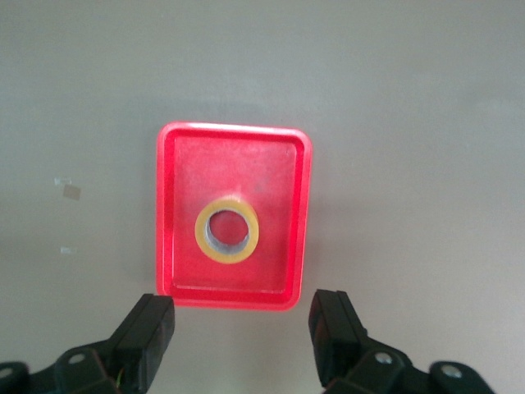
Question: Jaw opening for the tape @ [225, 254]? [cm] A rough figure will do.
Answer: My estimate is 11 centimetres.

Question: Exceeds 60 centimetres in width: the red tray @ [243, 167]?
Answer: No

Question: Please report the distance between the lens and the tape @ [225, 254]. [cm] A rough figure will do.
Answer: I'd estimate 55 centimetres.

